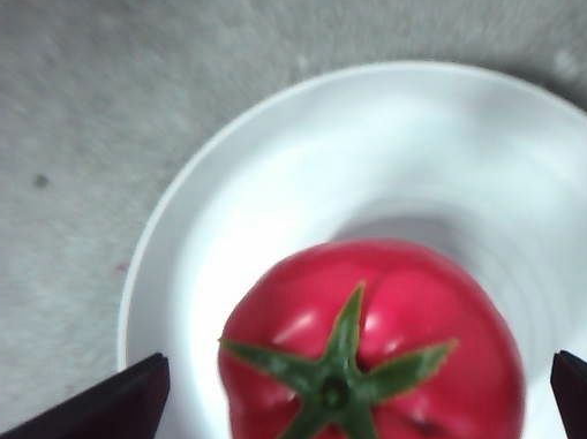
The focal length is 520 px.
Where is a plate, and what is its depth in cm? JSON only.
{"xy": [461, 160], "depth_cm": 17.3}
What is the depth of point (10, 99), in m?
0.187
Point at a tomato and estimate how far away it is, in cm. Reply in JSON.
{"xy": [446, 422], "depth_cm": 11.2}
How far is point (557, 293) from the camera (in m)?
0.173
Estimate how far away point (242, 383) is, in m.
0.119
